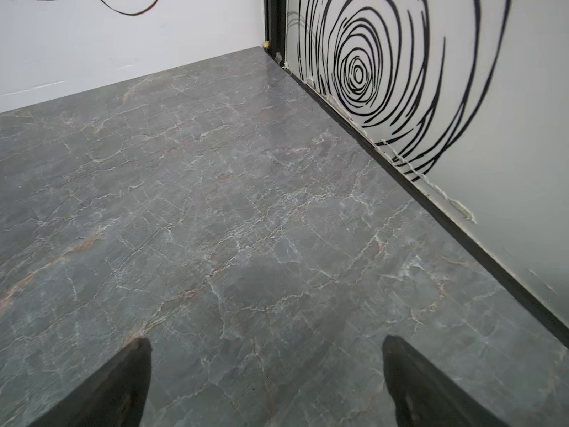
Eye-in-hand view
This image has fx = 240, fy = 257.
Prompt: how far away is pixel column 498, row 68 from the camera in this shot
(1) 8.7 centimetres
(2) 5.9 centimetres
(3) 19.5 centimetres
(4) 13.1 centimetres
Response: 3

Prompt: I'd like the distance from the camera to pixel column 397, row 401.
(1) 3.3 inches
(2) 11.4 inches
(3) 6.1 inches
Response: 1

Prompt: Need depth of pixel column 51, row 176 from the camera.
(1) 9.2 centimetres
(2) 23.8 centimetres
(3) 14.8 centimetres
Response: 2

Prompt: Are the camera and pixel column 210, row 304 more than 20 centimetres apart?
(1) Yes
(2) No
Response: 2

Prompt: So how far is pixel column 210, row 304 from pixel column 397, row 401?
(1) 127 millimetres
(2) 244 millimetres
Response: 1

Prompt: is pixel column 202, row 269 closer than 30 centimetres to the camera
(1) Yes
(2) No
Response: 1

